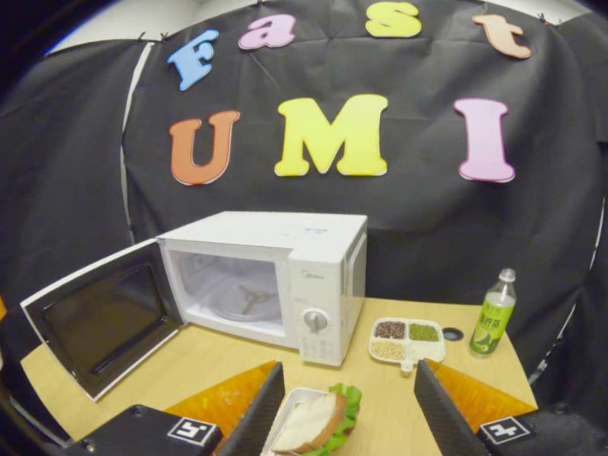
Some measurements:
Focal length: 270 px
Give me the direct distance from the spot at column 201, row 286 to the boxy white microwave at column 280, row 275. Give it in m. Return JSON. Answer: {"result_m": 0.323}
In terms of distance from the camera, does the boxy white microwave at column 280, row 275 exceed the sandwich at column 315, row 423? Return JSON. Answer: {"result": true}
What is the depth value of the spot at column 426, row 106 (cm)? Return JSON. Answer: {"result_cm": 67.2}
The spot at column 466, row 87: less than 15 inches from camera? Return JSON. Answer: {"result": false}
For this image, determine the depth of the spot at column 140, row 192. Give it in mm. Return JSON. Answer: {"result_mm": 999}
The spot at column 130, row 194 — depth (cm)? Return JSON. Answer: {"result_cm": 101.1}
